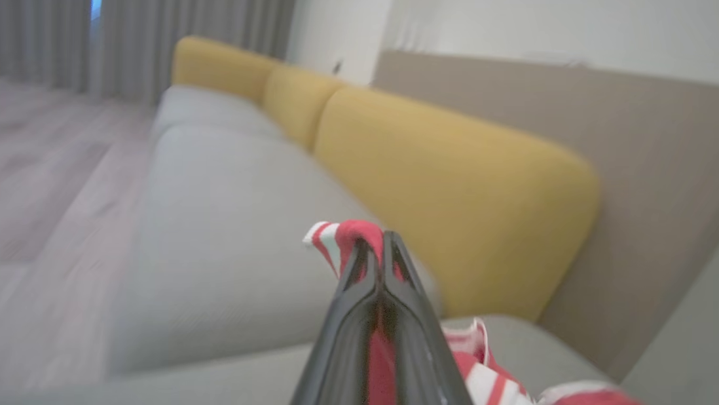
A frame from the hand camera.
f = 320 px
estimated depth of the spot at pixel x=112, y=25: 2.66 metres
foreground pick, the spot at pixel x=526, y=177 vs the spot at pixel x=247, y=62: the spot at pixel x=526, y=177
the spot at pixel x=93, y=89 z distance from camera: 2.75 metres
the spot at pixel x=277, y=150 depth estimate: 1.22 metres
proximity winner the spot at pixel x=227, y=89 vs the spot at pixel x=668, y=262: the spot at pixel x=668, y=262
